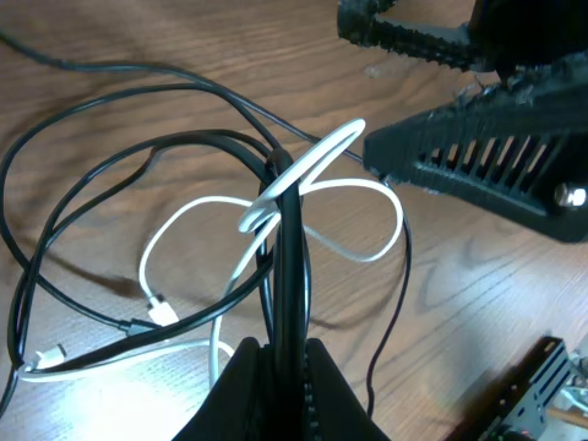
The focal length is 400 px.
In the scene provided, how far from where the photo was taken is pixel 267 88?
35.0cm

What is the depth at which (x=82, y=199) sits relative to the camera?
27.0 cm

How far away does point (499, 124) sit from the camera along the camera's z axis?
10.4 cm

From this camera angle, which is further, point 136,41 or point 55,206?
point 136,41

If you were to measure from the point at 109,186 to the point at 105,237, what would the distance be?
3.6 centimetres

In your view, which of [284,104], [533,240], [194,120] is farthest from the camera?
[533,240]

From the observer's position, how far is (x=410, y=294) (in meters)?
0.437

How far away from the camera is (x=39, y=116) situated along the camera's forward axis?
25.8 cm

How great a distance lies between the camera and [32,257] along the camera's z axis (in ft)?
0.825

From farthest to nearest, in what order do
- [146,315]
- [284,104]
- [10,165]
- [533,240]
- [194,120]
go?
[533,240] > [284,104] > [194,120] > [146,315] > [10,165]

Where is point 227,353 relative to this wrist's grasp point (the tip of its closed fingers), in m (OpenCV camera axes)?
(-0.051, 0.074, 0.227)

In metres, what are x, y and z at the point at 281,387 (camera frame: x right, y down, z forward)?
(-0.003, 0.035, 0.083)

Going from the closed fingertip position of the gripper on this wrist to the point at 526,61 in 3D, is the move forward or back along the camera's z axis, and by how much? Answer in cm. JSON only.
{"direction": "forward", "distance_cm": 6.8}

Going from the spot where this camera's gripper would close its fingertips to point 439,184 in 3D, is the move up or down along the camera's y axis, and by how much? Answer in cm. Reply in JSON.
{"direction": "up", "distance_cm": 4.5}

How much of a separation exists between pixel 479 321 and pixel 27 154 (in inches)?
19.85

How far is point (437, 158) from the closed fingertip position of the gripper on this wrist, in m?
0.076

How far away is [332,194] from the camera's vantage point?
0.385 metres

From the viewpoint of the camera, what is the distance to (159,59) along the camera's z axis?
301mm

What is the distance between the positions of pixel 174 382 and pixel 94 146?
7.24 inches

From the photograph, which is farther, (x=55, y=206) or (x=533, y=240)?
(x=533, y=240)

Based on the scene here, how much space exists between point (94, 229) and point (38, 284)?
0.162ft

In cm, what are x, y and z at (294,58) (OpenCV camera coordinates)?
(0.0, -15.0, 36.6)

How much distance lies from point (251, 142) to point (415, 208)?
211mm

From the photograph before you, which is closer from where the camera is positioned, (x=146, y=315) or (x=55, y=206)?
(x=55, y=206)

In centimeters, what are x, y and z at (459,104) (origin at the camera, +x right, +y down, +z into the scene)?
(4.4, -3.1, 10.6)

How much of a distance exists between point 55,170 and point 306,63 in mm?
235

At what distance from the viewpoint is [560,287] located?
0.609 metres
